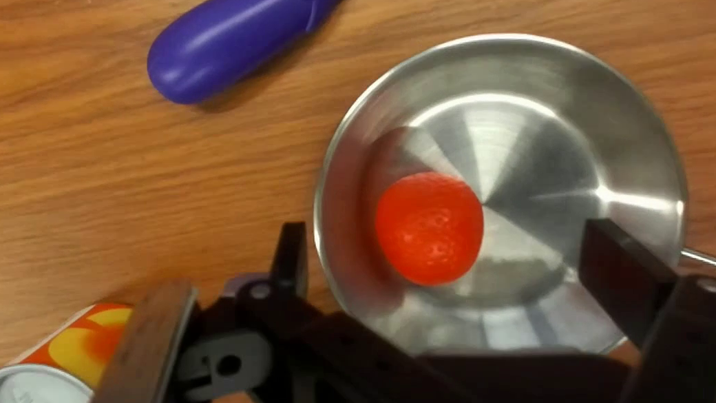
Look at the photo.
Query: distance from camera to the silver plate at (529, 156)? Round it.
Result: 22 cm
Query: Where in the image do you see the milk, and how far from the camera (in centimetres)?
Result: No milk in this image
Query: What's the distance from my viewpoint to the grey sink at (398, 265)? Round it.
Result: Not in this picture
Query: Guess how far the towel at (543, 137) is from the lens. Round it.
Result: Not in the image
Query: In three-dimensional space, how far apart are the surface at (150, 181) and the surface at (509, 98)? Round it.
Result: 16 cm
